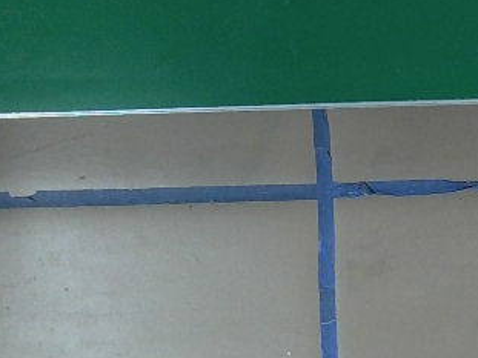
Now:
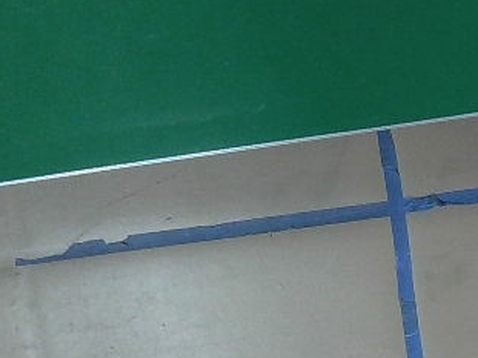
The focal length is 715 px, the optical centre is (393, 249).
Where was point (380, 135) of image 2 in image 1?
[315, 115]
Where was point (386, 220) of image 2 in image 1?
[313, 203]
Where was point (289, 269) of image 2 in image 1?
[207, 244]
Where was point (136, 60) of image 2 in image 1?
[58, 4]
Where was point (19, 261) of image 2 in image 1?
out of view
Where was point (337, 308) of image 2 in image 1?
[253, 288]
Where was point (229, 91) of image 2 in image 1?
[156, 49]
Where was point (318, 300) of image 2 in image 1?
[234, 278]
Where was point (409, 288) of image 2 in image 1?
[330, 275]
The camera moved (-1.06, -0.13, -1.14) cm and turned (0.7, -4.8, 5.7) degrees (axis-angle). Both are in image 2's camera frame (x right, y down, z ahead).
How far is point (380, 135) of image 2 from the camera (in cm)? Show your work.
Same point in image 1: (315, 115)
Lens distortion: small
With the camera's turn undone = (315, 115) rotated by (-0.7, 4.8, -5.7) degrees = (363, 130)
Shift in x = 363 - 380 = -17 px
Pixels from centre = 363 - 393 = -30 px
Depth = (focal length * move right - pixels from centre * move ahead) / shift = (715 * (-1.06) - (-30) * (-1.14)) / (-17) = (-757.9 - 34.2) / (-17) = -792.1 / (-17) = 46.6 cm
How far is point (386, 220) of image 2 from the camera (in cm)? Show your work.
Same point in image 1: (313, 203)
Lens distortion: small
With the camera's turn undone = (313, 203) rotated by (-0.7, 4.8, -5.7) degrees = (369, 217)
Shift in x = 369 - 386 = -17 px
Pixels from centre = 369 - 393 = -24 px
Depth = (focal length * move right - pixels from centre * move ahead) / shift = (715 * (-1.06) - (-24) * (-1.14)) / (-17) = (-757.9 - 27.36) / (-17) = -785.26 / (-17) = 46.2 cm
